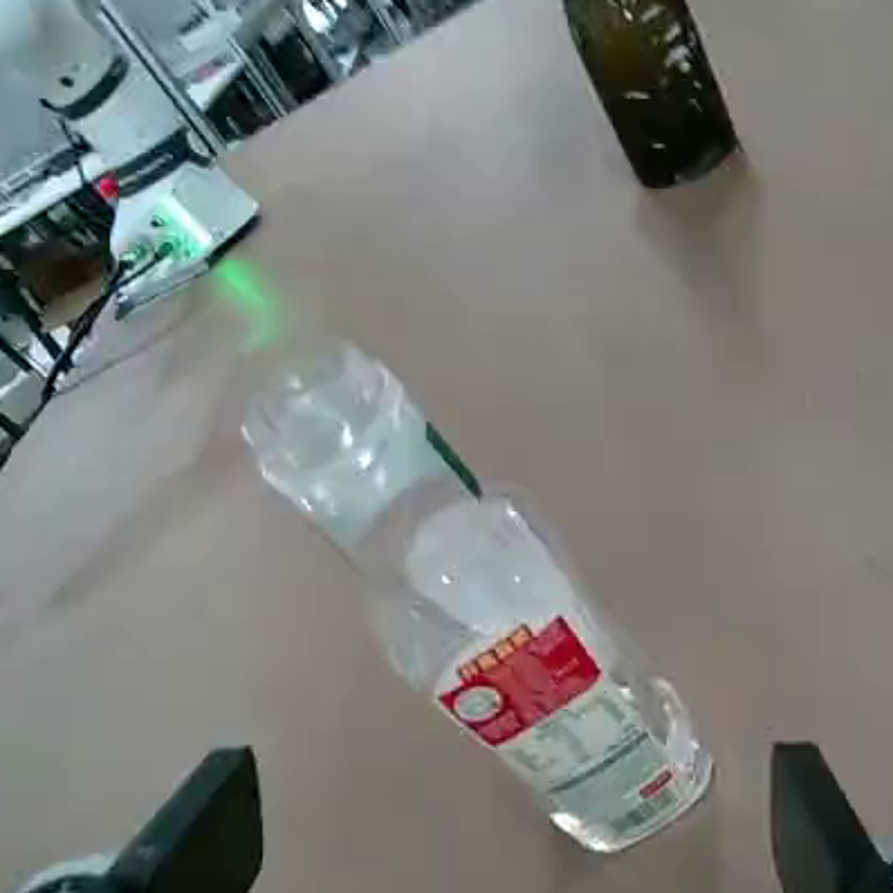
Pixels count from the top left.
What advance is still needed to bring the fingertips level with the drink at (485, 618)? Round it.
About 8 cm.
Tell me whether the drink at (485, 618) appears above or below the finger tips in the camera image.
Above.
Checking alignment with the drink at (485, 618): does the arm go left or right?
Left.
